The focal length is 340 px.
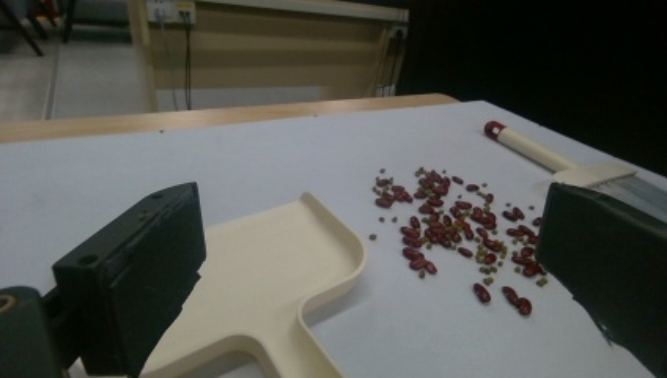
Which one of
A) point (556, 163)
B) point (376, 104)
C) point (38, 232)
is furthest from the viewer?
point (376, 104)

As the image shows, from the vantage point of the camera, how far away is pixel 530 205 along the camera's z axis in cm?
36.0

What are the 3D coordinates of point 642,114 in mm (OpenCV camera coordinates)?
(704, -171, 772)

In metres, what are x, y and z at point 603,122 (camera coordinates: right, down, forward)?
(0.667, -0.166, 0.838)

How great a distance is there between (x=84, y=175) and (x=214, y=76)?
1.29m

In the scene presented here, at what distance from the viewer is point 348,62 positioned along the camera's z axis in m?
1.73

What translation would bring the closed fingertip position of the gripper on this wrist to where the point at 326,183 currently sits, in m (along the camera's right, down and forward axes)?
(-0.017, -0.007, 0.224)

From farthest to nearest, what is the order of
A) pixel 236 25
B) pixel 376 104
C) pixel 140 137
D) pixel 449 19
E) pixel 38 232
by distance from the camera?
pixel 236 25 > pixel 449 19 > pixel 376 104 > pixel 140 137 > pixel 38 232

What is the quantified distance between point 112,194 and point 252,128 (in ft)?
0.60

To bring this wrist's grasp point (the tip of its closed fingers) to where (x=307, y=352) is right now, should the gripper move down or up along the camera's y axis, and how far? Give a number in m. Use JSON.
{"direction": "down", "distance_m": 0.083}

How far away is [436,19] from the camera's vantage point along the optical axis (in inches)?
50.95

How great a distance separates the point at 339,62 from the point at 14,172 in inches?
62.10

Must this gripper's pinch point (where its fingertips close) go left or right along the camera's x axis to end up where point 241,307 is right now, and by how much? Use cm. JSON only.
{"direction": "left", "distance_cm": 6.4}

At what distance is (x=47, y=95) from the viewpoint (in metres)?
1.94

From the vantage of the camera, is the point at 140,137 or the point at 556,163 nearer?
the point at 140,137

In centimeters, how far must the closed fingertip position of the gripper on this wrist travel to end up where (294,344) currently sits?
11.5

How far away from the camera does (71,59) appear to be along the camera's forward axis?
2542 mm

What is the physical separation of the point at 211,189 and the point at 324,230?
0.360ft

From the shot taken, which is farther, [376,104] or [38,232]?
[376,104]

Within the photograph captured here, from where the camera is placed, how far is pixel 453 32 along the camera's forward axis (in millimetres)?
1230

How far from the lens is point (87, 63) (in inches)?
98.46

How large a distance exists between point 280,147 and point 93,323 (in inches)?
13.26

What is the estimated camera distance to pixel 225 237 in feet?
0.81

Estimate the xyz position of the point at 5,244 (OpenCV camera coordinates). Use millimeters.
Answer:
(-208, 35, 215)

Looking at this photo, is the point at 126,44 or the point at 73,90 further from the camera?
the point at 126,44

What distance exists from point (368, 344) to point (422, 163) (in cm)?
25.7

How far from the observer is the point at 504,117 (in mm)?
621
